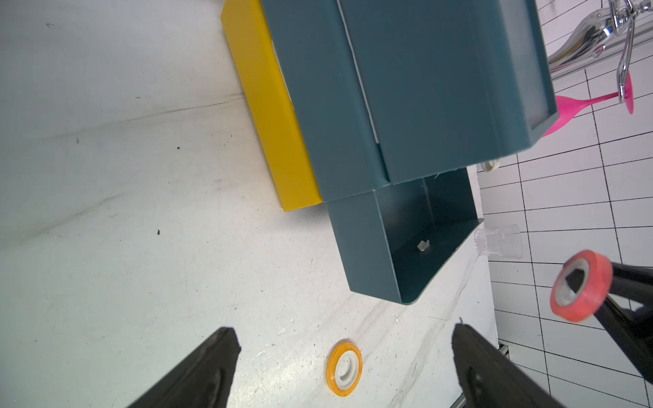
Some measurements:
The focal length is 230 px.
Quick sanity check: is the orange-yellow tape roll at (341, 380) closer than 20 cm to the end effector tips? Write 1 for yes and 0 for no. 0
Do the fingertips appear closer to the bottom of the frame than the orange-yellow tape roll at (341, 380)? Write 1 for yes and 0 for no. 0
